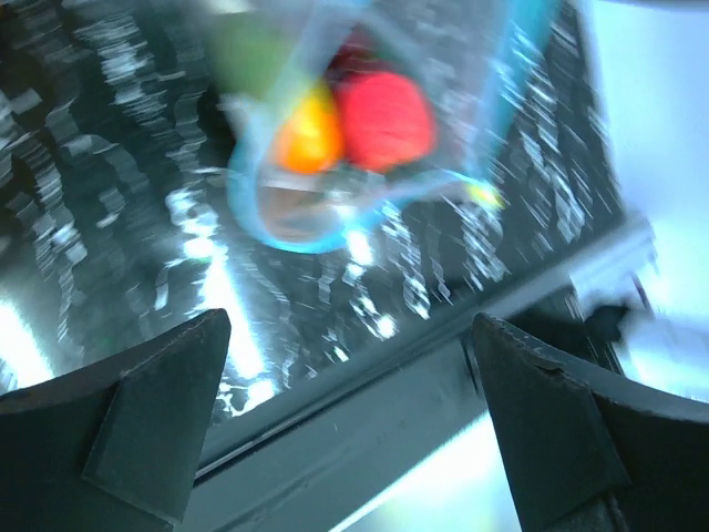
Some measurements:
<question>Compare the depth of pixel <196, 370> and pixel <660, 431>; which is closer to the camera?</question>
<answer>Pixel <660, 431> is closer to the camera.</answer>
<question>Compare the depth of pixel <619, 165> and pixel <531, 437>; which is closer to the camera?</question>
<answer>Pixel <531, 437> is closer to the camera.</answer>
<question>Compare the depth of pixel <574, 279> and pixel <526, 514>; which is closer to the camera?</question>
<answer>Pixel <526, 514> is closer to the camera.</answer>
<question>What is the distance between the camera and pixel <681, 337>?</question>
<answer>The camera is 14.9 inches from pixel <681, 337>.</answer>
